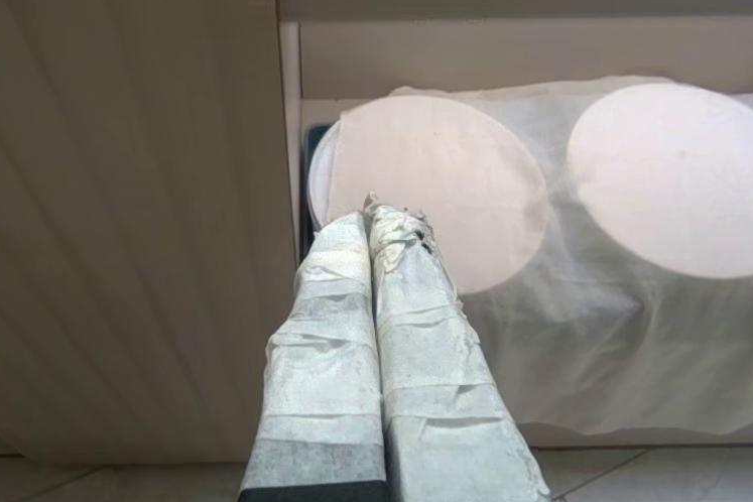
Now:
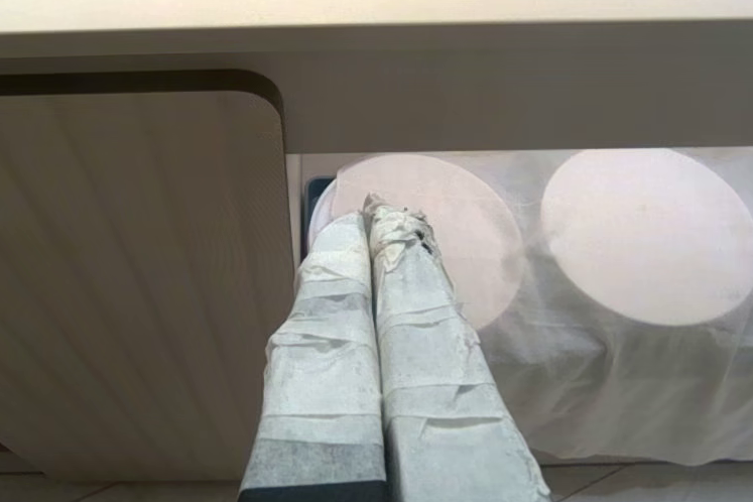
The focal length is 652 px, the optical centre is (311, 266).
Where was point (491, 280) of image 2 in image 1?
[512, 230]
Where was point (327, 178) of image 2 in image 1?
[328, 123]
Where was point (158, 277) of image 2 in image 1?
[126, 195]
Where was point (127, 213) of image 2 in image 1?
[80, 98]
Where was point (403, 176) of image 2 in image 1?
[414, 120]
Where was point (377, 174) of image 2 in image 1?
[385, 116]
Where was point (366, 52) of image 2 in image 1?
out of view
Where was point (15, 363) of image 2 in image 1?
out of view
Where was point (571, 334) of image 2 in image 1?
[602, 290]
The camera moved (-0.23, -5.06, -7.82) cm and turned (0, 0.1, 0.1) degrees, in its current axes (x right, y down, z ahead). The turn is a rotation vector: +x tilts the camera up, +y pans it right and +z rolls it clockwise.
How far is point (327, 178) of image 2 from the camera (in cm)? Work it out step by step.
Match in image 1: (328, 123)
Lens distortion: small
Corrected for the turn = (328, 123) rotated by (0, -0.1, -0.1) degrees = (327, 123)
Parallax in y = 123 - 178 = -55 px
Pixels from centre = 123 - 266 = -143 px
Depth = (focal length × move down - pixels from centre × move ahead) / parallax = (652 × (-5.06) - (-143) × (-7.82)) / (-55) = (-3299.12 - 1118.26) / (-55) = -4417.38 / (-55) = 80.3 cm
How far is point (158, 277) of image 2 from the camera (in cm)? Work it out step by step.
Match in image 1: (126, 195)
Lens distortion: small
Corrected for the turn = (126, 195) rotated by (0, -0.1, -0.1) degrees = (125, 195)
Parallax in y = 195 - 277 = -82 px
Pixels from centre = 195 - 266 = -71 px
Depth = (focal length × move down - pixels from centre × move ahead) / parallax = (652 × (-5.06) - (-71) × (-7.82)) / (-82) = (-3299.12 - 555.22) / (-82) = -3854.34 / (-82) = 47.0 cm
